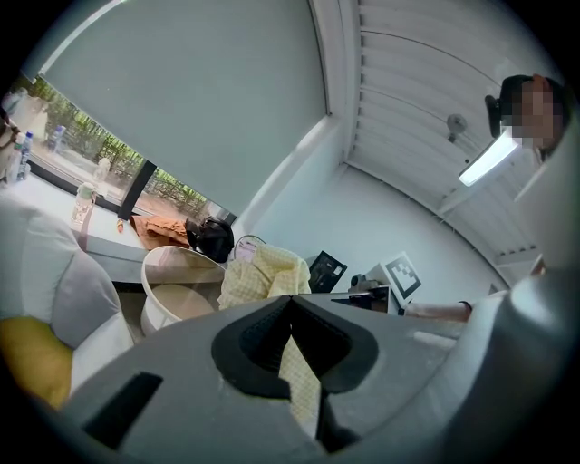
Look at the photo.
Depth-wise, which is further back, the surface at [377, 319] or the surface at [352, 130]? the surface at [352, 130]
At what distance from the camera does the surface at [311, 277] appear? around 1.71m
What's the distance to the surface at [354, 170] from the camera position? around 2.41m
